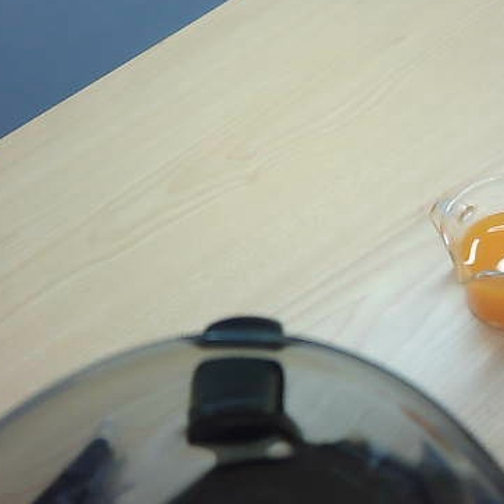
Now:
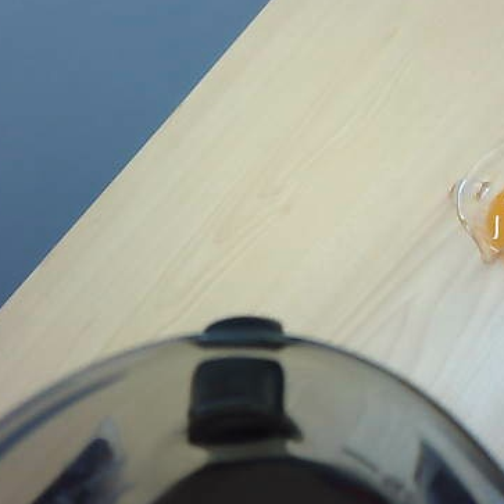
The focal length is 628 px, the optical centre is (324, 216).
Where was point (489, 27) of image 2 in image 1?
[495, 61]
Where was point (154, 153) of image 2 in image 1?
[123, 82]
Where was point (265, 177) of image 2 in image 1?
[238, 139]
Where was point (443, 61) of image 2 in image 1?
[443, 80]
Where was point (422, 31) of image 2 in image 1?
[429, 45]
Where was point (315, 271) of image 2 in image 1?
[270, 246]
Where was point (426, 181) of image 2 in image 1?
[402, 189]
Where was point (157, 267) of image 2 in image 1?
[100, 198]
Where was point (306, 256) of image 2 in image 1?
[264, 229]
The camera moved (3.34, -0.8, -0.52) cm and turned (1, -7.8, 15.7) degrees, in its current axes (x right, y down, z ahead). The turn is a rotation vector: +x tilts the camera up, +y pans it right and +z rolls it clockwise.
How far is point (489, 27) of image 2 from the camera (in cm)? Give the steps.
Match in image 1: (495, 61)
Lens distortion: small
Corrected for the turn = (495, 61) rotated by (-1, 7.8, -15.7) degrees = (539, 12)
Parallax in x = 539 - 489 = 50 px
Pixels from centre = 539 - 324 = 215 px
Depth = (focal length * move right - pixels from centre * move ahead) / parallax = (628 * 3.34 - 215 * (-0.52)) / 50 = (2097.52 - (-111.8)) / 50 = 2209.32 / 50 = 44.2 cm
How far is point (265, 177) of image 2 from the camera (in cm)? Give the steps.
Match in image 1: (238, 139)
Lens distortion: small
Corrected for the turn = (238, 139) rotated by (-1, 7.8, -15.7) degrees = (307, 165)
Parallax in x = 307 - 265 = 42 px
Pixels from centre = 307 - 324 = -17 px
Depth = (focal length * move right - pixels from centre * move ahead) / parallax = (628 * 3.34 - (-17) * (-0.52)) / 42 = (2097.52 - 8.84) / 42 = 2088.68 / 42 = 49.7 cm
